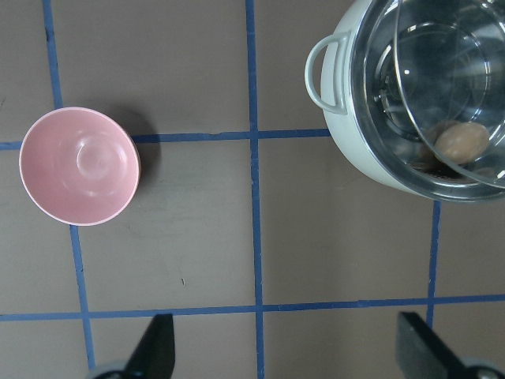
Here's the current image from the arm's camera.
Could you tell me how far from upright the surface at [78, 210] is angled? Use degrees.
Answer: roughly 27 degrees
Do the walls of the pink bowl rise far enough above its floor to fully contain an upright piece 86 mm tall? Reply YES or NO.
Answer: NO
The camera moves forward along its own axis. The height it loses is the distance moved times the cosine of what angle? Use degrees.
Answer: roughly 11 degrees
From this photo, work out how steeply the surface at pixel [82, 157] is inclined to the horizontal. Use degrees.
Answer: roughly 7 degrees
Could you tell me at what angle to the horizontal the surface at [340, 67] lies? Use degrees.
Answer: roughly 77 degrees
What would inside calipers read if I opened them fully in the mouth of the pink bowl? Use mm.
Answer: roughly 126 mm
